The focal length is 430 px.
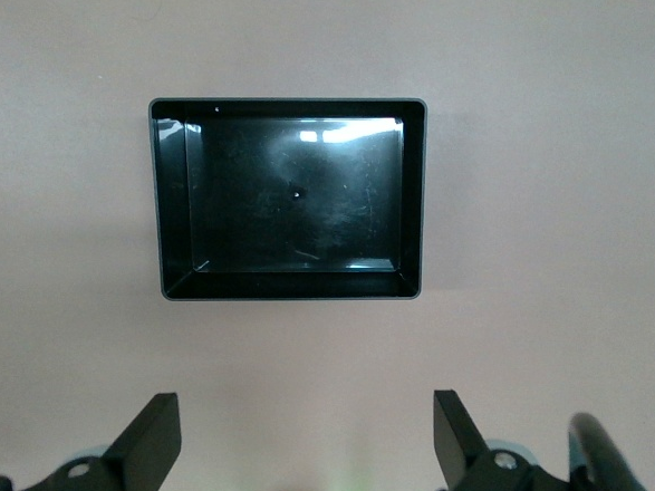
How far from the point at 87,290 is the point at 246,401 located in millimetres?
288

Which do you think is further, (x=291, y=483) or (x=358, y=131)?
(x=291, y=483)

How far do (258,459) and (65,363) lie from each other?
33.1cm

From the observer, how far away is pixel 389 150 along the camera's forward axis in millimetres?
596

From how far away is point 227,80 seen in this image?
22.93 inches

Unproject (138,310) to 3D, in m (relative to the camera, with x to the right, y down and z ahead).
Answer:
(-0.279, 0.097, 0.644)

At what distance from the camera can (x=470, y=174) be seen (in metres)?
0.60

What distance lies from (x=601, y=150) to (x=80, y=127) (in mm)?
727

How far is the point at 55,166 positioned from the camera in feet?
1.98

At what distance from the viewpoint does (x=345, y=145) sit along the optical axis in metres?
0.59

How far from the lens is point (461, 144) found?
595 mm

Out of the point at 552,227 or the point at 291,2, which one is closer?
the point at 291,2

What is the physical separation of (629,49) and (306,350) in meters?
0.62

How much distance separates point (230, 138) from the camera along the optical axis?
0.60 metres

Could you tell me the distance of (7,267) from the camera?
0.63 meters

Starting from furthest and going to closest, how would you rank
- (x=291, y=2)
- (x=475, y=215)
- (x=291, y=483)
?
(x=291, y=483) → (x=475, y=215) → (x=291, y=2)

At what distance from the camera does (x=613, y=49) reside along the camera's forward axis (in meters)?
0.57

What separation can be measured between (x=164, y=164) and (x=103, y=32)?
20.9 cm

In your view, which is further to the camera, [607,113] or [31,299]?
[31,299]

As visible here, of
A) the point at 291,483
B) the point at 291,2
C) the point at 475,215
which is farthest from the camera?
the point at 291,483

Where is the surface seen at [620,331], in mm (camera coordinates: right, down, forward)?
(448, 132, 646)

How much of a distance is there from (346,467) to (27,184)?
0.64 meters

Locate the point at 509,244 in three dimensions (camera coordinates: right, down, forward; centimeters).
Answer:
(26.5, -0.1, 62.2)
